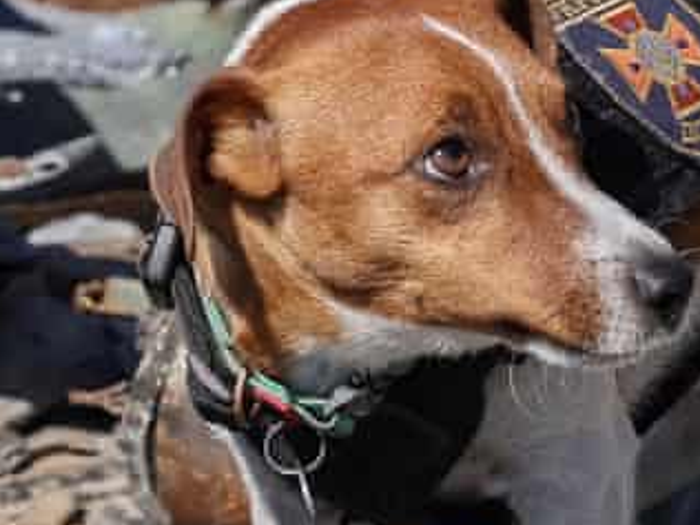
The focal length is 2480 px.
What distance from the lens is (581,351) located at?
2875mm

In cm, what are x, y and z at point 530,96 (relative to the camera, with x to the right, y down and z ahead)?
(21, -20, 295)

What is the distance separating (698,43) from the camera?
3323mm

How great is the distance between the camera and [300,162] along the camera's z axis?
293 centimetres

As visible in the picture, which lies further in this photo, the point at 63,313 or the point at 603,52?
the point at 63,313

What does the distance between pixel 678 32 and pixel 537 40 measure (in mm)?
269

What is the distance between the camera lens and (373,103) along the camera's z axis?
9.52 feet

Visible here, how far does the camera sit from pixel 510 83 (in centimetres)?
294

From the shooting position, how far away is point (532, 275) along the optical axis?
2.86m

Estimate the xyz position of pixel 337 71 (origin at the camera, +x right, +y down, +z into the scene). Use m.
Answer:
(-0.01, -0.22, 2.94)

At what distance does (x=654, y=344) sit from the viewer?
288 centimetres

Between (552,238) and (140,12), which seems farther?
(140,12)

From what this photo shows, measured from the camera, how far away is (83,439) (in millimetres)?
4858

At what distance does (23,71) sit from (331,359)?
266cm

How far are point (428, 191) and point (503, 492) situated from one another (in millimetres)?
596

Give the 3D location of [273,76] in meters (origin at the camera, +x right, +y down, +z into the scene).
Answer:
(-0.09, -0.22, 2.97)

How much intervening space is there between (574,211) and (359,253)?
260mm

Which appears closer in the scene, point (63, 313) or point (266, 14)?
point (266, 14)

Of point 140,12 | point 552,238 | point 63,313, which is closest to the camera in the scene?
point 552,238

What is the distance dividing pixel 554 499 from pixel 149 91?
318cm

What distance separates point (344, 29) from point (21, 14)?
3.43 metres

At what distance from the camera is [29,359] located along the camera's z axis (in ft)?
16.6

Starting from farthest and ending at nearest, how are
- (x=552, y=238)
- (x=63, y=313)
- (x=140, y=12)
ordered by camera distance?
(x=140, y=12) → (x=63, y=313) → (x=552, y=238)
